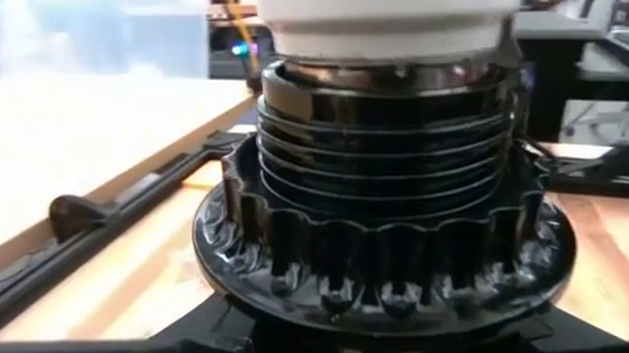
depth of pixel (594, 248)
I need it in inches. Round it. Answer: 14 in
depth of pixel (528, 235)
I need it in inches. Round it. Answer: 3 in
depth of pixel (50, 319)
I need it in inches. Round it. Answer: 12 in
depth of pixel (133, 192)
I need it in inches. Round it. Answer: 18 in
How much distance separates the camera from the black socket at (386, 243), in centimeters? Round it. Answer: 6 cm
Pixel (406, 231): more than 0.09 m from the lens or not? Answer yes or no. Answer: No
